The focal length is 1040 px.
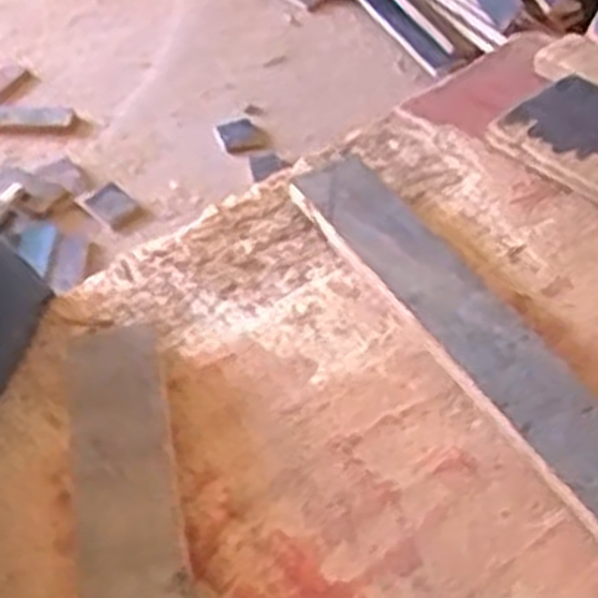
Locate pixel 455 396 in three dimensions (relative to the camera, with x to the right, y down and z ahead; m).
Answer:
(0.082, 0.051, 0.540)

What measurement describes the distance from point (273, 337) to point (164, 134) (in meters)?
1.290

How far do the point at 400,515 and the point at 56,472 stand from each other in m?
0.178

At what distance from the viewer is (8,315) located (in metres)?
0.607

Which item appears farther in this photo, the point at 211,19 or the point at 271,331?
the point at 211,19

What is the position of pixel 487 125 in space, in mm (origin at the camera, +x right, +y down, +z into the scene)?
(128, -116, 711)

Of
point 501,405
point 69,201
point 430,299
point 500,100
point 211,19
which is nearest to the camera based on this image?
point 501,405

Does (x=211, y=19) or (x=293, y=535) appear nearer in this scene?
(x=293, y=535)

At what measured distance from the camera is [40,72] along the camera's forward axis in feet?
6.585

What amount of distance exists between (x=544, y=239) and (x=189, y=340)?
0.219 metres

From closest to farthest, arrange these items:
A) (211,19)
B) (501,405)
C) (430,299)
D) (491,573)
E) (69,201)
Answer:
(491,573) < (501,405) < (430,299) < (69,201) < (211,19)

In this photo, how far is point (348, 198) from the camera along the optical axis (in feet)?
2.130

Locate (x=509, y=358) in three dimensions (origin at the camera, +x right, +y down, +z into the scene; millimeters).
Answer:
(110, 31, 538)

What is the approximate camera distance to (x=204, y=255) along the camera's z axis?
0.661 m

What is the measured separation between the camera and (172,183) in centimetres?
175.5

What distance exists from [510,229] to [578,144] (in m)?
0.088

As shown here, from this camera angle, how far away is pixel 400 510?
1.632 ft

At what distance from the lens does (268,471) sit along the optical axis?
0.525 metres

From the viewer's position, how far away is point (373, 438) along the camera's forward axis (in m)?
0.537

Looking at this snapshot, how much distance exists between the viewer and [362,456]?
531mm

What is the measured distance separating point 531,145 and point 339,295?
0.171m

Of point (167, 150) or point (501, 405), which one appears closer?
point (501, 405)

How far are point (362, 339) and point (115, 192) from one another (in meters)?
1.203
